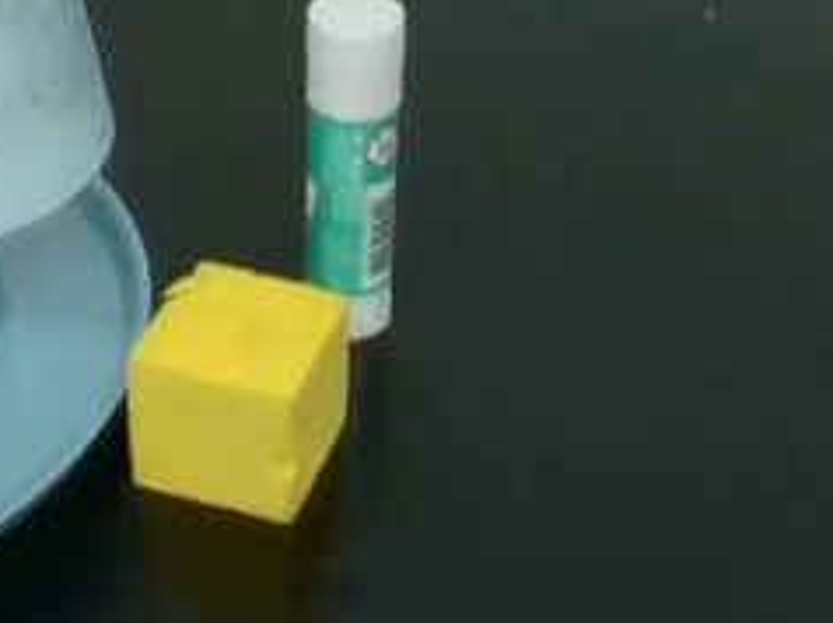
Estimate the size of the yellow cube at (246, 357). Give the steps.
Actual size ≈ 4.0 cm
Edges: (211, 501), (267, 277)
Apparent size = √((267 − 211)² + (501 − 277)²) = 231 px
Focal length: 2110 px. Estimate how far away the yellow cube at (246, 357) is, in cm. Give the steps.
Distance from the camera = focal length × actual size ÷ apparent size = 2110 × 4.0 ÷ 231 = 36.5 cm
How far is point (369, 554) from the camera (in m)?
0.36
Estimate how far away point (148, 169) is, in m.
0.43
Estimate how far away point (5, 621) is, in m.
0.34
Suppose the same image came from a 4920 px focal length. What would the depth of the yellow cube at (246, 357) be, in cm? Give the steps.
Distance from the camera = focal length × actual size ÷ apparent size = 4920 × 4.0 ÷ 231 = 85.2 cm
